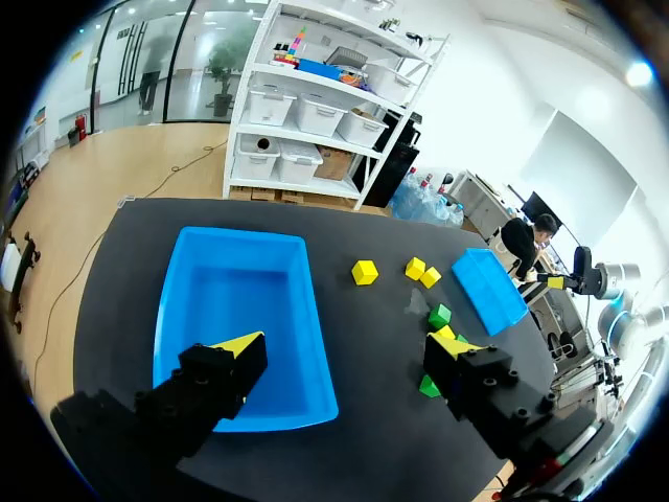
the spot at pixel [466, 338] camera depth (cm): 39
estimated 3D distance, the spot at pixel [381, 136] to the spot at pixel [417, 111] (cm): 65
the spot at pixel [417, 111] depth (from camera) (cm): 176
the spot at pixel [517, 149] observed depth (cm): 227
